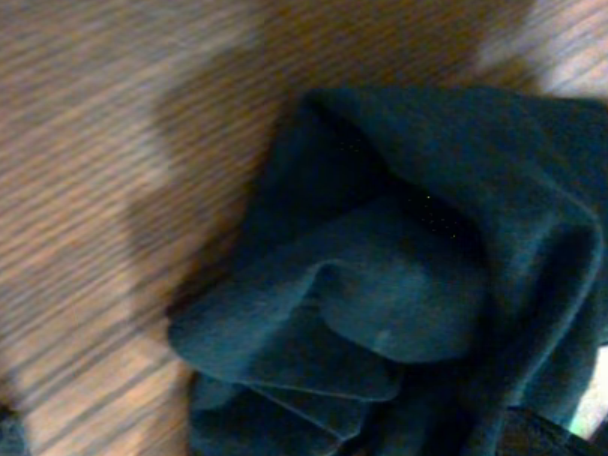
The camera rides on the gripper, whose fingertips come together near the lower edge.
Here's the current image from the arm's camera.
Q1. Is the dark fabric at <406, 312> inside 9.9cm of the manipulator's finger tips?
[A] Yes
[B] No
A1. A

